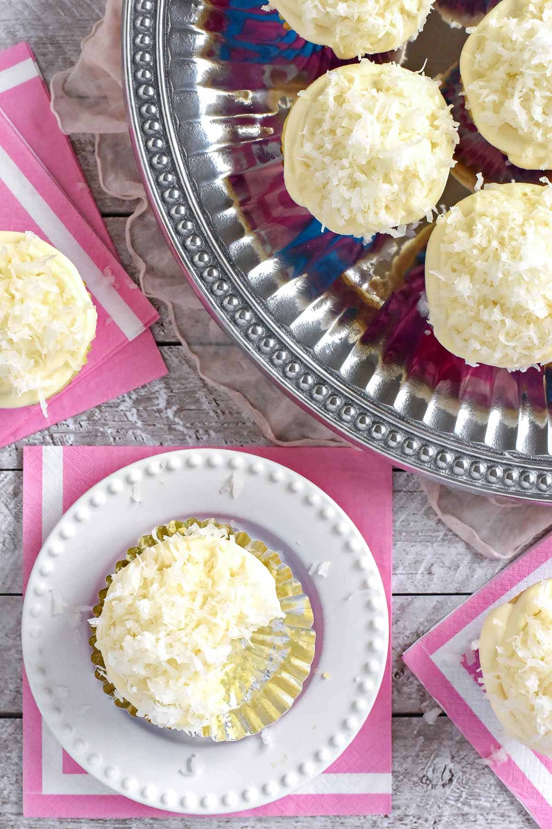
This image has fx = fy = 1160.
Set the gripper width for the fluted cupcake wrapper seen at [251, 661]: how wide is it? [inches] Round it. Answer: Around 3 in, I'd say.
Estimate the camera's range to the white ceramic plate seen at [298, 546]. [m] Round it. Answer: Roughly 0.40 m from the viewpoint.
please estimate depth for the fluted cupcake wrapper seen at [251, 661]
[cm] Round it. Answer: The camera is 37 cm from the fluted cupcake wrapper seen at [251, 661].
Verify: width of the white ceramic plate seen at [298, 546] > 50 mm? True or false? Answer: True
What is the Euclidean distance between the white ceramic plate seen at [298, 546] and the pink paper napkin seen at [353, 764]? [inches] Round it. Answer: 3 in
